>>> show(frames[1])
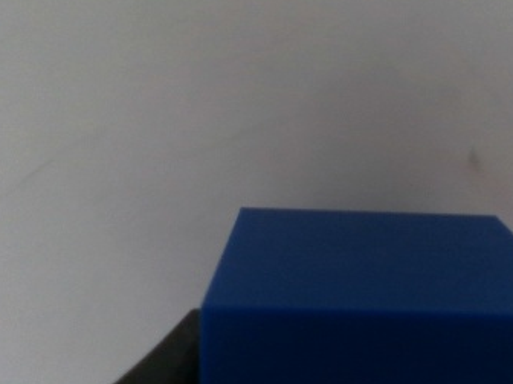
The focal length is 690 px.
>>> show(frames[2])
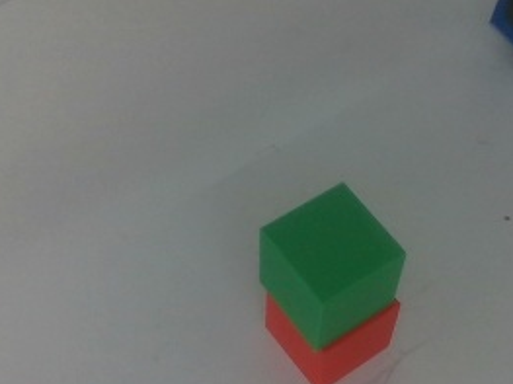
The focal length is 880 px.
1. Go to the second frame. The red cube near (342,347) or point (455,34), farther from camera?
The more distant is point (455,34).
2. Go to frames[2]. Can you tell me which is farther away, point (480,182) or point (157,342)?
Probably point (480,182).
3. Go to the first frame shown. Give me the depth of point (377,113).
Roughly 176 mm from the viewpoint.
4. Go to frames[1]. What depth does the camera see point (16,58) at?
Depth: 185 mm.
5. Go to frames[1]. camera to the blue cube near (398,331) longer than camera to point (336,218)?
no
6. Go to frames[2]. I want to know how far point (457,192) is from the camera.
Depth: 578 mm.
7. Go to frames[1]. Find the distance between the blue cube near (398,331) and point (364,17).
Close to 99 mm.
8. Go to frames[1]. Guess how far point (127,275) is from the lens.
About 190 mm from the camera.
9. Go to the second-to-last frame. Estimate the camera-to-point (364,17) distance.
Close to 173 mm.
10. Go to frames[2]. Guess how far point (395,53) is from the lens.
Depth: 665 mm.
